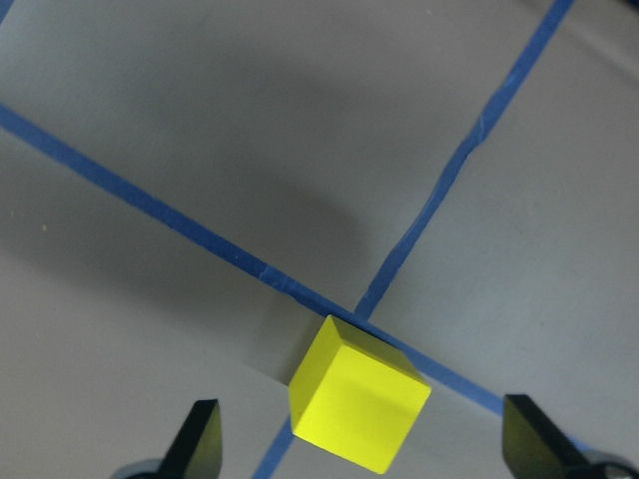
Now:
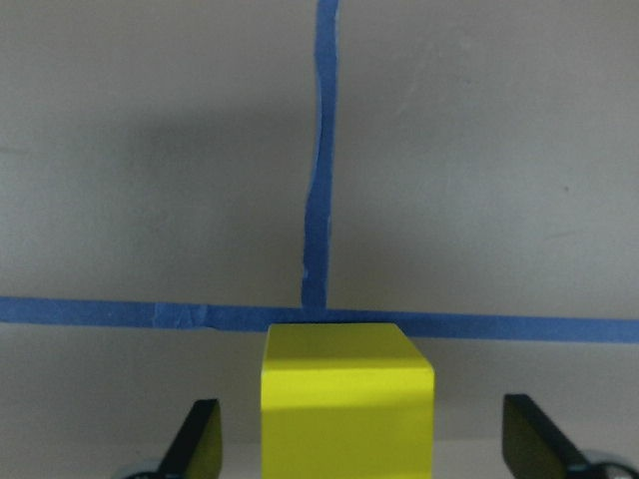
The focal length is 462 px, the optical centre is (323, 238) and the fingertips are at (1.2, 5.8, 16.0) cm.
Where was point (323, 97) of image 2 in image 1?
[435, 197]
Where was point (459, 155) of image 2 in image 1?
[493, 271]
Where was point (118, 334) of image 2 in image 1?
[234, 271]
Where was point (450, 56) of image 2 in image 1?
[519, 213]
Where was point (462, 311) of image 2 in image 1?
[446, 365]
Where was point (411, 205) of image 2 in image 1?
[450, 286]
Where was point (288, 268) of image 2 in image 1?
[358, 285]
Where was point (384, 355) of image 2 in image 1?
[404, 369]
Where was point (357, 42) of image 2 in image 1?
[471, 176]
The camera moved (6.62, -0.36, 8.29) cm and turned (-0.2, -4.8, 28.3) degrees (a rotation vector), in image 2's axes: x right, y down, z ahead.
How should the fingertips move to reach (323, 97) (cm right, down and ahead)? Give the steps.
Match in image 1: (435, 197)
Lens distortion: small
Corrected for the turn = (435, 197) rotated by (0.2, 4.8, -28.3) degrees = (441, 136)
Shift in x = 441 - 323 = 118 px
Pixels from centre = 441 - 323 = 118 px
Depth = (focal length × move right - pixels from centre × move ahead) / shift = (462 × 6.62 - 118 × 8.29) / 118 = (3058.44 - 978.22) / 118 = 2080.22 / 118 = 17.6 cm
Right of the camera = (x - centre x) × depth / focal length = (323 - 323) × 17.6 / 462 = 0.0 cm
Down from the camera = (y - centre y) × depth / focal length = (97 - 238) × 17.6 / 462 = -5.4 cm
From the fingertips = (right, down, depth) - fingertips = (0.0, -5.4, 17.6) - (1.2, 5.8, 16.0) = (-1.2, -11.2, 1.6) cm
Would closing now pinch that exact spot? no
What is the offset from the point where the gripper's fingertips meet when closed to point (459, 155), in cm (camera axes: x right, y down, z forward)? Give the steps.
Match in image 1: (493, 271)
Lens distortion: small
Corrected for the turn = (493, 271) rotated by (0.2, 4.8, -28.3) degrees = (532, 173)
Shift in x = 532 - 459 = 73 px
Pixels from centre = 532 - 323 = 209 px
Depth = (focal length × move right - pixels from centre × move ahead) / shift = (462 × 6.62 - 209 × 8.29) / 73 = (3058.44 - 1732.61) / 73 = 1325.83 / 73 = 18.2 cm
Right of the camera = (x - centre x) × depth / focal length = (459 - 323) × 18.2 / 462 = 5.4 cm
Down from the camera = (y - centre y) × depth / focal length = (155 - 238) × 18.2 / 462 = -3.3 cm
From the fingertips = (right, down, depth) - fingertips = (5.4, -3.3, 18.2) - (1.2, 5.8, 16.0) = (4.2, -9.1, 2.2) cm
Would closing now pinch that exact spot? no
